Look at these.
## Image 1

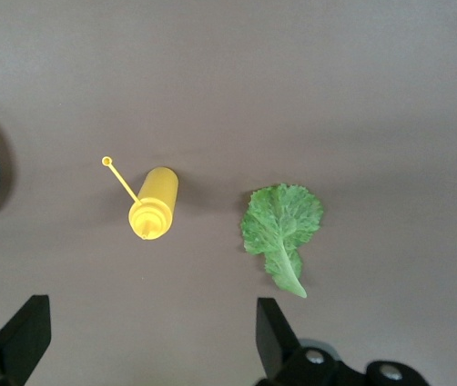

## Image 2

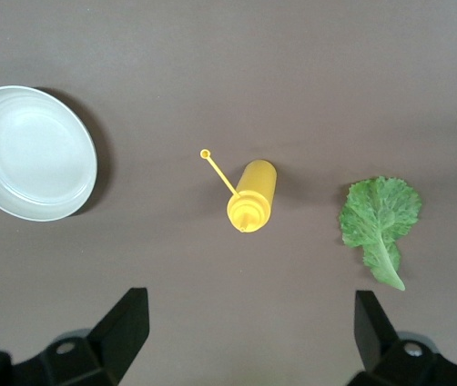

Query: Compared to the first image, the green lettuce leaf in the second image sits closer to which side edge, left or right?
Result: Right
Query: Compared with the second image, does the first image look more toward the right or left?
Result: Right
